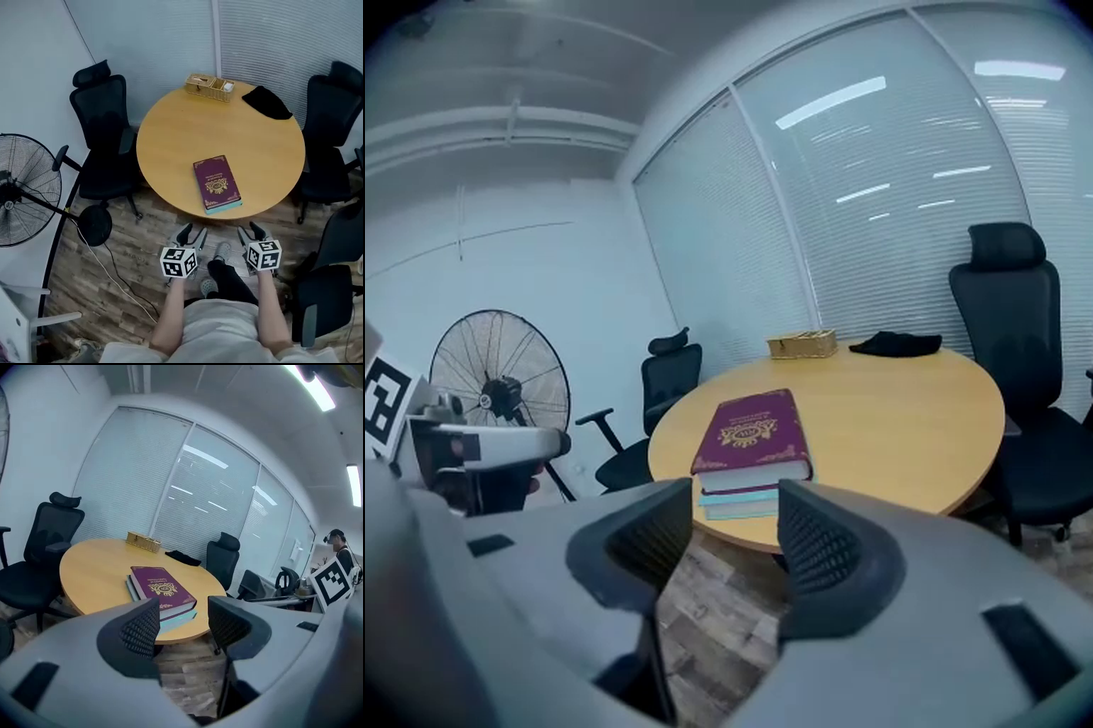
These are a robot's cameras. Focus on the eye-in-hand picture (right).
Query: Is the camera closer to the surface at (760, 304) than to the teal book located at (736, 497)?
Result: Nope.
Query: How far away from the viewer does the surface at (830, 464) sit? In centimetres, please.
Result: I'd estimate 29.4 centimetres.
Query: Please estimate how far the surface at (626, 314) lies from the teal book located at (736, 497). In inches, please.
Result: Somewhere around 60.5 inches.
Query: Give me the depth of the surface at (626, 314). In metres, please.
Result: The depth is 1.474 metres.
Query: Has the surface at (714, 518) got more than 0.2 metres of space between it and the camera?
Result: Yep.
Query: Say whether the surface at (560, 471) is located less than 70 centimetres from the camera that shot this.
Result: Nope.
